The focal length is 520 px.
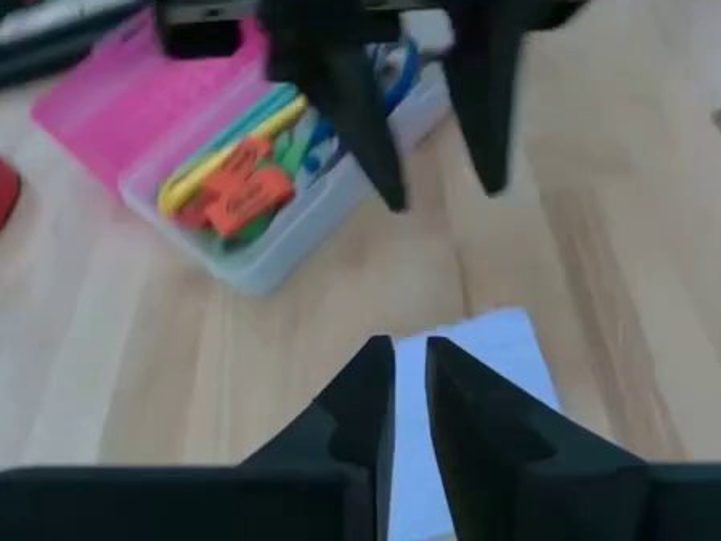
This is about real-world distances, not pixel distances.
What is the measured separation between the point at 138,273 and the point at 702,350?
0.976ft

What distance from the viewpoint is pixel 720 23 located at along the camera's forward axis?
0.302 meters

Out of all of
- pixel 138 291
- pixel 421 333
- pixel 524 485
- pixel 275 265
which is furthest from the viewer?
pixel 138 291

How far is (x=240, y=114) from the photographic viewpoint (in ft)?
1.146

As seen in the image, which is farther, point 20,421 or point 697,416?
point 20,421

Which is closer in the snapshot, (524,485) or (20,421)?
(524,485)

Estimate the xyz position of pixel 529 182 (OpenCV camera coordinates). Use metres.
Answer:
(0.089, -0.047, 0.275)

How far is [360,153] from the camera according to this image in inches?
7.27

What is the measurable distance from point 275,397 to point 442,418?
0.551ft

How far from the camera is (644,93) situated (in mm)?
287

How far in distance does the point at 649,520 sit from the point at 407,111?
26.6 centimetres

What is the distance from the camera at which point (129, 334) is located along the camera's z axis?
294mm

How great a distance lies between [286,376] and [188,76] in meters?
0.283

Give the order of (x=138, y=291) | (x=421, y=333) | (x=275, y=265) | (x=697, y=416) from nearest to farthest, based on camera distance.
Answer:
(x=697, y=416) < (x=421, y=333) < (x=275, y=265) < (x=138, y=291)

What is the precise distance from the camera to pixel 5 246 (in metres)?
0.378

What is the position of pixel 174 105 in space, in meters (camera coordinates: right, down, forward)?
(-0.143, -0.127, 0.399)

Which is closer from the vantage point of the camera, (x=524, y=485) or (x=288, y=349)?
(x=524, y=485)

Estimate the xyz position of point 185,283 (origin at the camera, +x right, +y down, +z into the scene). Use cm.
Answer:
(-10.2, 0.8, 30.5)

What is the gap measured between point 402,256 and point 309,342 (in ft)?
0.215

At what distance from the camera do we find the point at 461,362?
9.2 centimetres

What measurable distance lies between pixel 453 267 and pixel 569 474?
20.9cm

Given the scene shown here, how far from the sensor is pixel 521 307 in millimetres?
235

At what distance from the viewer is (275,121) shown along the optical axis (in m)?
0.342
